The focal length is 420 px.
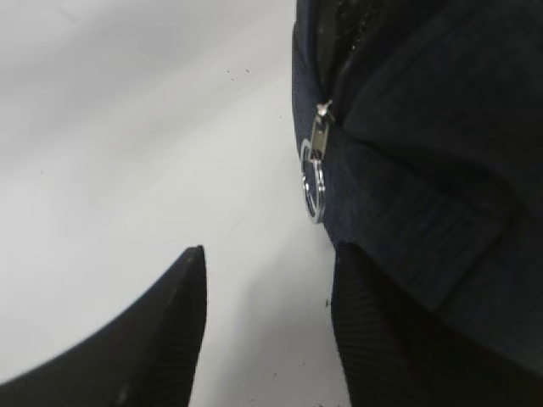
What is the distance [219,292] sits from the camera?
217mm

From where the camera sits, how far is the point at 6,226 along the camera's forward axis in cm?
25.2

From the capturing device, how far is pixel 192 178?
26.0 cm

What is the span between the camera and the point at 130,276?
0.23m

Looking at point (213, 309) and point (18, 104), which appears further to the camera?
point (18, 104)

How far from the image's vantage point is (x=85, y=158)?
0.28 meters

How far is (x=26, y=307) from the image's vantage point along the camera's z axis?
0.728 ft

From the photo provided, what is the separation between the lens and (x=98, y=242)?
0.24m

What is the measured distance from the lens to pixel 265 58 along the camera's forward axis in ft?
1.04

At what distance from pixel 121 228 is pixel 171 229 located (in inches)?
1.18

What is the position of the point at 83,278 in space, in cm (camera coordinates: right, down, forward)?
(-10.3, 4.9, 22.8)

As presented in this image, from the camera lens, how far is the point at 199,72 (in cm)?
31.5

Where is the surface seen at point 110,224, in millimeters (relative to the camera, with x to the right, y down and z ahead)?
(-96, 21, 246)

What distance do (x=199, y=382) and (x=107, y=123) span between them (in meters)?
0.19

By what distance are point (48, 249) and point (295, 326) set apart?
0.484ft

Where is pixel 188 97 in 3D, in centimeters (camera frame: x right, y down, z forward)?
(-6.1, -6.5, 30.1)

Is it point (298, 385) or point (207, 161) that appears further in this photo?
point (207, 161)

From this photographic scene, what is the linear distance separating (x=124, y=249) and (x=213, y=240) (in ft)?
0.17

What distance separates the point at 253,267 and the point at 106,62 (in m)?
0.22

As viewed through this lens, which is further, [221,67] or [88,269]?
[221,67]

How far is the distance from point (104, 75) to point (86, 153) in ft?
0.26
